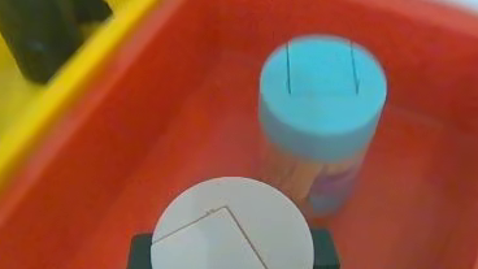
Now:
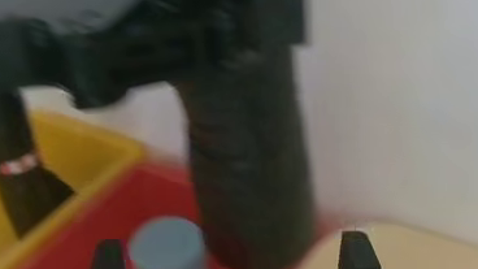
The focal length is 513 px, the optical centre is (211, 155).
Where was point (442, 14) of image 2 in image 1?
out of view
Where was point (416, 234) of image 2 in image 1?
out of view
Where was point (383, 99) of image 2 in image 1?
out of view
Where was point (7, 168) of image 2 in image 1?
out of view
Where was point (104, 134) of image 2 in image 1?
out of view
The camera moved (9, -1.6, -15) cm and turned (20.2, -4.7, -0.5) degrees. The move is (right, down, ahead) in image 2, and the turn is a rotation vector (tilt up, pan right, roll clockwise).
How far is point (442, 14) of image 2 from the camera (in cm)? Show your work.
Match in image 1: out of view, so can't triangulate
Estimated depth ≈ 26.0 cm
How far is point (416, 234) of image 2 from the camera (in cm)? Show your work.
Match in image 1: out of view, so can't triangulate
Estimated depth ≈ 33.1 cm
